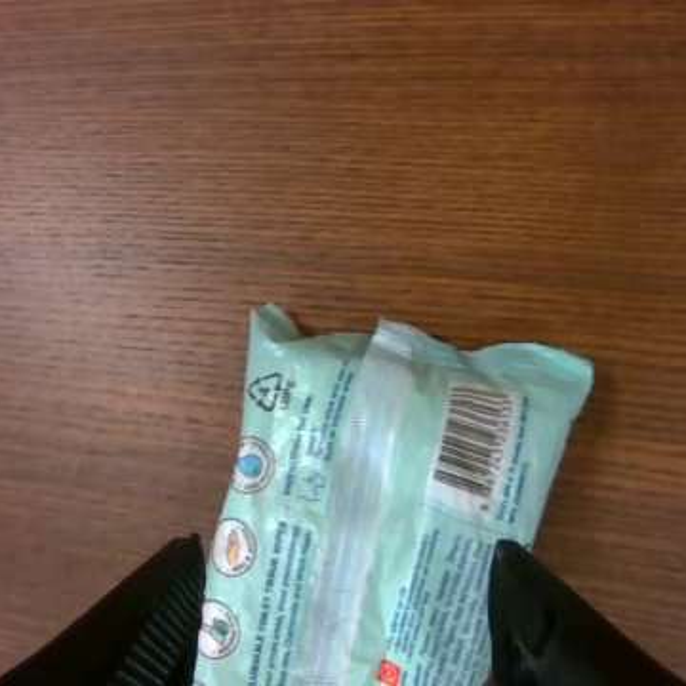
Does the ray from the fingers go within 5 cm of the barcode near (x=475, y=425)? yep
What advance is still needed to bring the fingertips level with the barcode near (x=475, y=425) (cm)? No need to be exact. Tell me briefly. Approximately 4 cm.
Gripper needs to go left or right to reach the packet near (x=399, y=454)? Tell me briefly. Going by the photo, right.
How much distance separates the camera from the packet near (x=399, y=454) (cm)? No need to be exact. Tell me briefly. Estimated at 13 cm.
